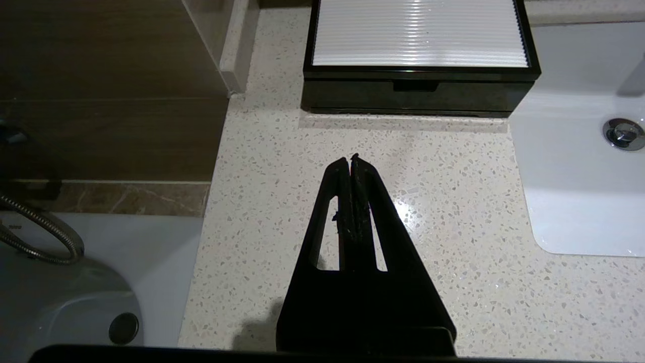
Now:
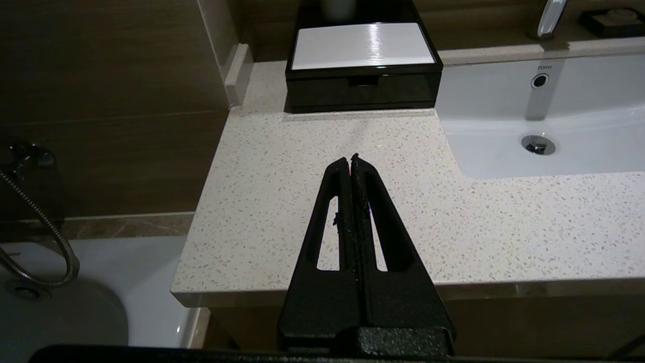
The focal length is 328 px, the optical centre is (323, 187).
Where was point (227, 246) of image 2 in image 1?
[233, 331]
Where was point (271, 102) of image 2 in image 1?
[284, 89]
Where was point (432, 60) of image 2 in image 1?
[524, 62]
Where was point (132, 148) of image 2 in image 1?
[115, 129]
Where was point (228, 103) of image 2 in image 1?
[226, 90]
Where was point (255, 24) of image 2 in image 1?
out of view
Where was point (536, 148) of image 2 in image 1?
[619, 138]
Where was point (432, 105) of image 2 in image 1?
[507, 115]
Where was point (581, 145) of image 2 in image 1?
out of view
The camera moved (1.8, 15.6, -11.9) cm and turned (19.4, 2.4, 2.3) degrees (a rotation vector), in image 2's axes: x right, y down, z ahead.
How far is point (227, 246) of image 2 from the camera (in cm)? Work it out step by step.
Match in image 1: (233, 331)
Lens distortion: small
Without the rotation = (233, 331) rotated by (-19.4, -2.4, -2.3) degrees = (203, 503)
Shift in y = 503 − 246 = 257 px
Pixels from centre = 503 − 187 = 316 px
Depth = (focal length × move down − pixels from centre × move ahead) / shift = (328 × 15.6 − 316 × (-11.9)) / 257 = (5116.8 − (-3760.4)) / 257 = 8877.2 / 257 = 34.5 cm
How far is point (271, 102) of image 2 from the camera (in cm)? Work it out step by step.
Match in image 1: (284, 89)
Lens distortion: small
Without the rotation = (284, 89) rotated by (-19.4, -2.4, -2.3) degrees = (270, 204)
Shift in y = 204 − 102 = 102 px
Pixels from centre = 204 − 187 = 17 px
Depth = (focal length × move down − pixels from centre × move ahead) / shift = (328 × 15.6 − 17 × (-11.9)) / 102 = (5116.8 − (-202.3)) / 102 = 5319.1 / 102 = 52.1 cm
